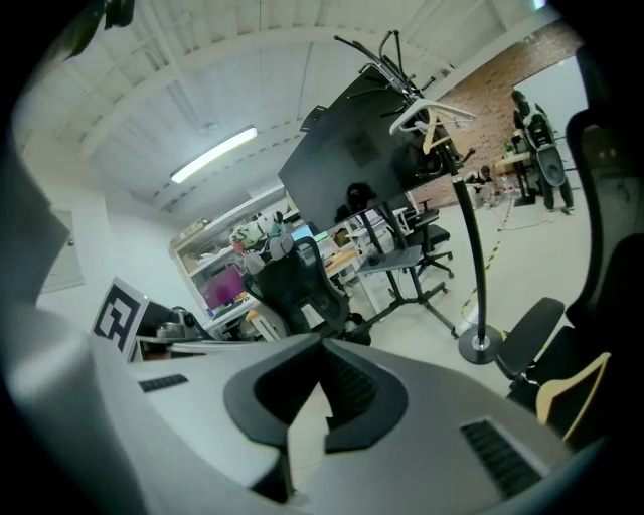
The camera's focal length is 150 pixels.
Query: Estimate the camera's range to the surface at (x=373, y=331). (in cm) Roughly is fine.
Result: Close to 130 centimetres.
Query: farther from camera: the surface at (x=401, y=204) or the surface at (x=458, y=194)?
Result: The surface at (x=401, y=204) is the more distant one.
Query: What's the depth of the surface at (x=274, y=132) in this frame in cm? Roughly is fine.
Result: It's about 215 centimetres away.
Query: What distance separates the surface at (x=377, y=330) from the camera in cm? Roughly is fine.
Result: Close to 128 centimetres.
